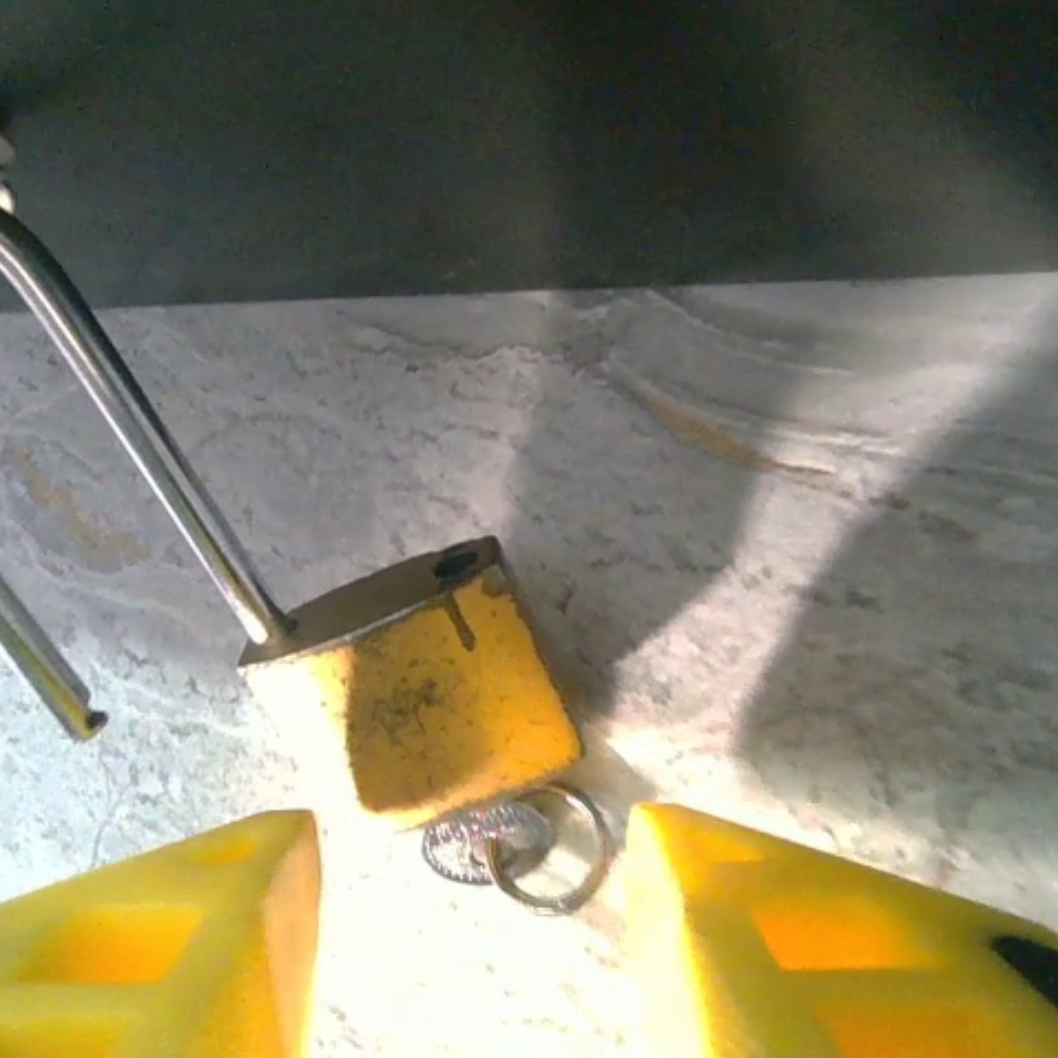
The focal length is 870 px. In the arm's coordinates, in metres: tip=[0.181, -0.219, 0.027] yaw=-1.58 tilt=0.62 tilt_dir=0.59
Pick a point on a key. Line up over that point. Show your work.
Key: at (485, 837)
Spot straight below the gripper: (511, 819)
Error right in the image ≈ -0.003 m
Error up in the image ≈ -0.003 m
Image right, in the arm's axes = (cos(yaw), sin(yaw)) = (cos(-1.58), sin(-1.58)) = (-0.009, -1.000)
Image up, in the arm's axes = (-sin(yaw), cos(yaw)) = (1.000, -0.009)
Move = error right · image right + error up · image up = -0.003 · (-0.009, -1.000) + (-0.003) · (1.000, -0.009) = (-0.003, 0.003) m
Target = tip + move = (0.181, -0.219) + (-0.003, 0.003) = (0.178, -0.216) m
Distance to move = √((-0.003)² + 0.003²) = 0.004 m
Already lined up (within 0.02 m)? 0.004 < 0.02, so yes
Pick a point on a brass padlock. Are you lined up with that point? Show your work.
Brass padlock: at (443, 693)
Spot straight below the gripper: (511, 819)
Error right in the image ≈ 0.001 m
Error up in the image ≈ 0.018 m
Image right, in the arm's axes = (cos(yaw), sin(yaw)) = (cos(-1.58), sin(-1.58)) = (-0.009, -1.000)
Image up, in the arm's axes = (-sin(yaw), cos(yaw)) = (1.000, -0.009)
Move = error right · image right + error up · image up = 0.001 · (-0.009, -1.000) + 0.018 · (1.000, -0.009) = (0.018, -0.001) m
Target = tip + move = (0.181, -0.219) + (0.018, -0.001) = (0.199, -0.220) m
Distance to move = √(0.018² + (-0.001)²) = 0.018 m
Lined up (within 0.02 m)? 0.018 < 0.02, so yes
